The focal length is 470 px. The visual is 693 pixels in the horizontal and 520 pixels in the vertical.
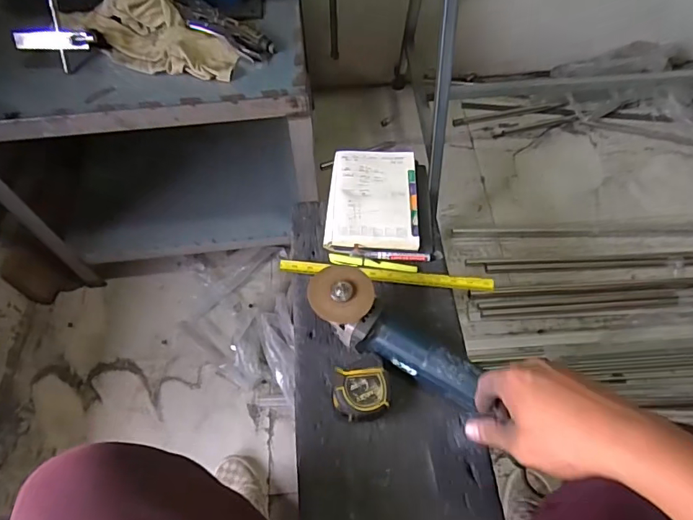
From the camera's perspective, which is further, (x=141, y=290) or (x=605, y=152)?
(x=605, y=152)

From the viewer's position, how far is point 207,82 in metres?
0.756

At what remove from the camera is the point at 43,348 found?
1.117 meters

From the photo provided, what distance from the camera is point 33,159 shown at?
1.131m

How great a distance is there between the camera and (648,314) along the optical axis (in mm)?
1115

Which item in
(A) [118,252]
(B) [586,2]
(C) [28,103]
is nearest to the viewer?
(C) [28,103]

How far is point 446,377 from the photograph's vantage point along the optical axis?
603 mm

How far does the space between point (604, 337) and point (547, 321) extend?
0.126m

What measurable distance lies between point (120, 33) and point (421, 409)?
75.5 cm

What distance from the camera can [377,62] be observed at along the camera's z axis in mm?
1452

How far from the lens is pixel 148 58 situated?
2.533 ft

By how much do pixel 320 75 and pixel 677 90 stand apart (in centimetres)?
107.1

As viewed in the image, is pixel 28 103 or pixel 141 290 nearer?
pixel 28 103

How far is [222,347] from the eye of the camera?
3.604 ft

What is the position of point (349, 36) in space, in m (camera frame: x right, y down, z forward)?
(0.008, -0.672, 1.412)

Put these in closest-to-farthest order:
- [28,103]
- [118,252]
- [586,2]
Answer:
[28,103] → [118,252] → [586,2]

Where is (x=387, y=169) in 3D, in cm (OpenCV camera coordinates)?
(7.2, -16.0, 82.5)

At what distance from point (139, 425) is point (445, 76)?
3.208 ft

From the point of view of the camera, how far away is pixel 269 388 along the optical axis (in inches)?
42.00

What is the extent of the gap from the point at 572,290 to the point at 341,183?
2.316ft

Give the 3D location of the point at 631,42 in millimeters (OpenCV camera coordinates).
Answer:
(837, -637, 1377)

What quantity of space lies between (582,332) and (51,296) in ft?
4.229
